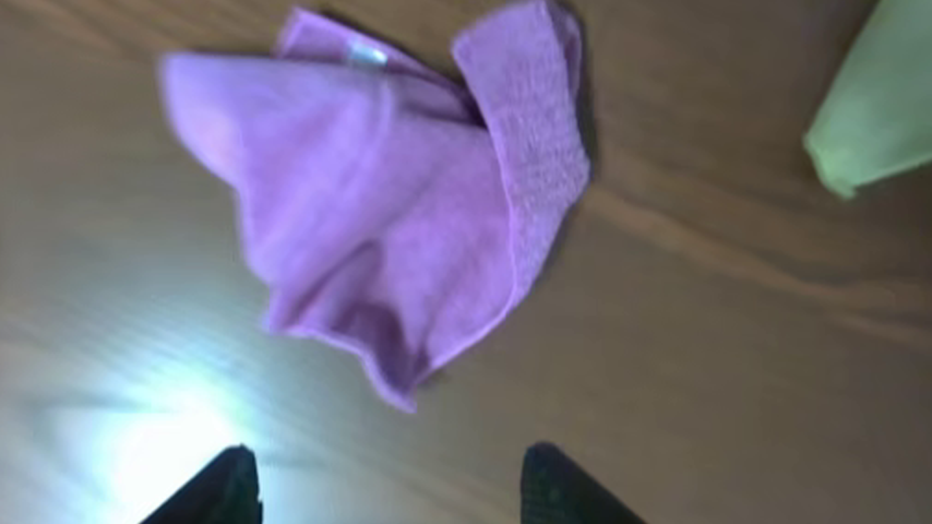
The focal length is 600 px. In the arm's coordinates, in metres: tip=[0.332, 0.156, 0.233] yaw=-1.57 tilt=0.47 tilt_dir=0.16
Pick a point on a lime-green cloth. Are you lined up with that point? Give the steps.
Lime-green cloth: at (897, 115)
Spot straight below the gripper: (418, 346)
Error right in the picture: about 0.245 m
Error up in the picture: about 0.122 m
Picture right, in the arm's axes = (cos(yaw), sin(yaw)) = (cos(-1.57), sin(-1.57)) = (0.001, -1.000)
Picture up, in the arm's axes = (-sin(yaw), cos(yaw)) = (1.000, 0.001)
Move = error right * picture right + error up * picture up = 0.245 * (0.001, -1.000) + 0.122 * (1.000, 0.001) = (0.122, -0.245) m
Goal = tip + move = (0.332, 0.156) + (0.122, -0.245) = (0.454, -0.089) m
Distance to move = sqrt(0.122^2 + (-0.245)^2) = 0.274 m
Lined up (within 0.02 m)? 0.274 >= 0.02, so no
